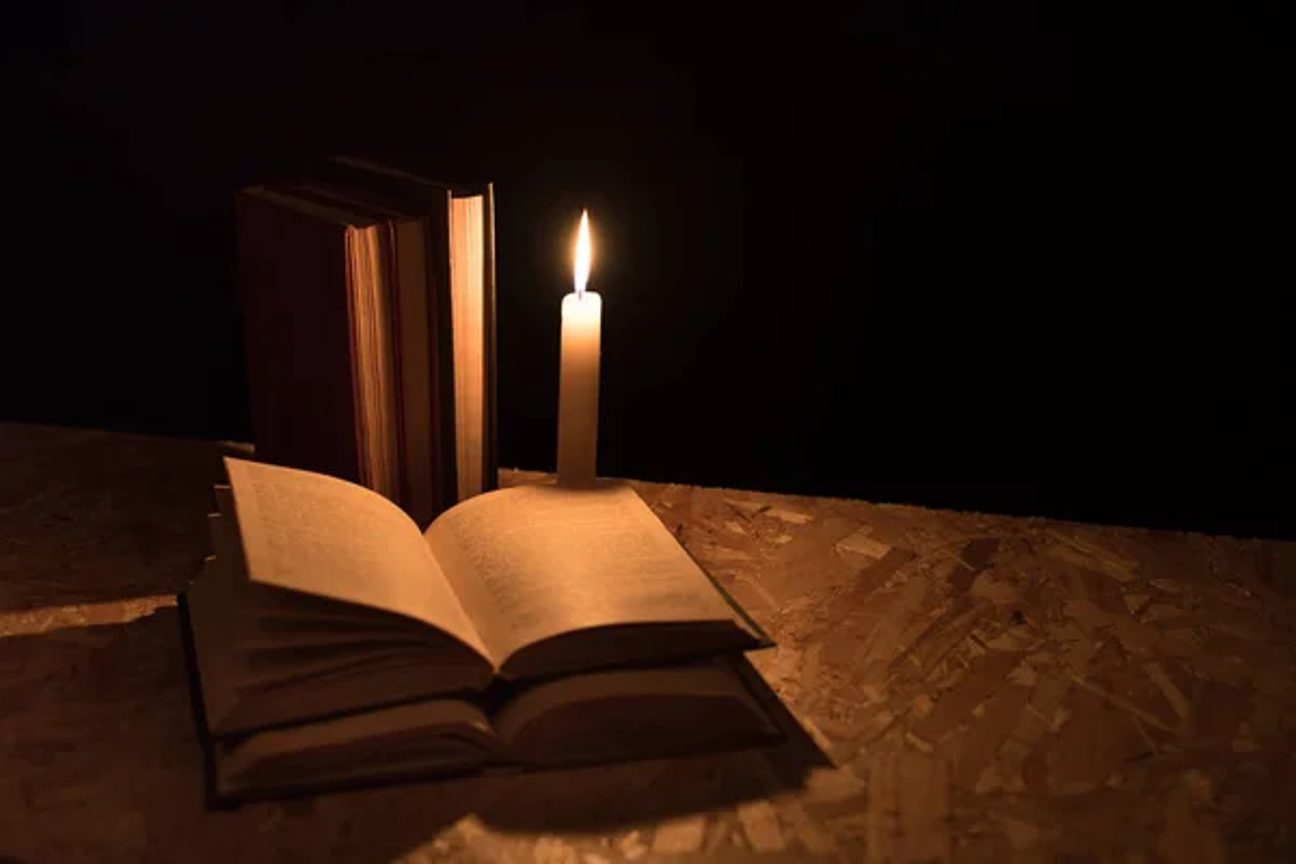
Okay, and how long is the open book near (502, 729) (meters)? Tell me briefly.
Roughly 0.26 m at its longest.
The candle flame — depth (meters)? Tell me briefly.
The depth is 1.09 m.
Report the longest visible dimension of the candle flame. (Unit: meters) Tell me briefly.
It measures roughly 0.04 m.
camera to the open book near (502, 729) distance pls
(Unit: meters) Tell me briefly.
0.96 m.
